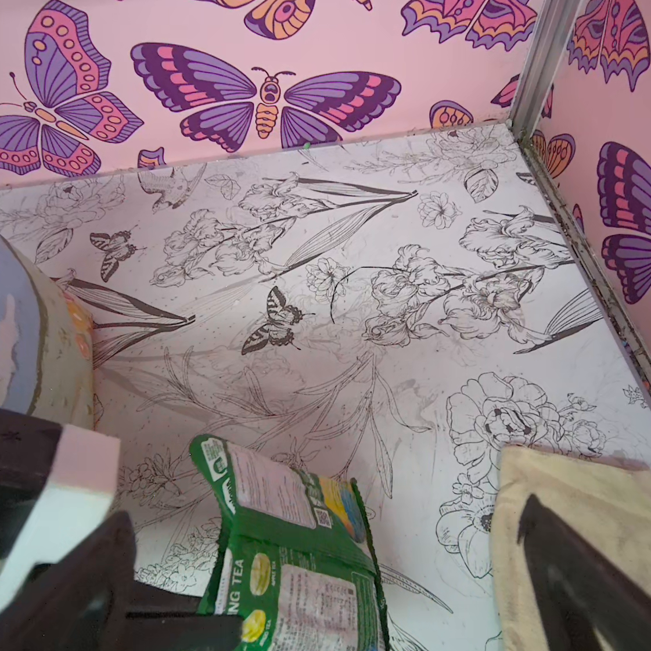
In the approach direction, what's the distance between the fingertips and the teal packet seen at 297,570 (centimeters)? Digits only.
7.0

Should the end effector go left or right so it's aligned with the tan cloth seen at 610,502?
right

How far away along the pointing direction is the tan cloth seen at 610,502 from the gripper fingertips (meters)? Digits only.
0.162

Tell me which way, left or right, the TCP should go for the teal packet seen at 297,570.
left

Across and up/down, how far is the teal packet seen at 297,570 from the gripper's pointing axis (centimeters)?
1.8 to the left; 12.6 down

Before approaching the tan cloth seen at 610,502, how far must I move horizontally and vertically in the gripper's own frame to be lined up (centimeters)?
23.1 to the right; 18.7 down

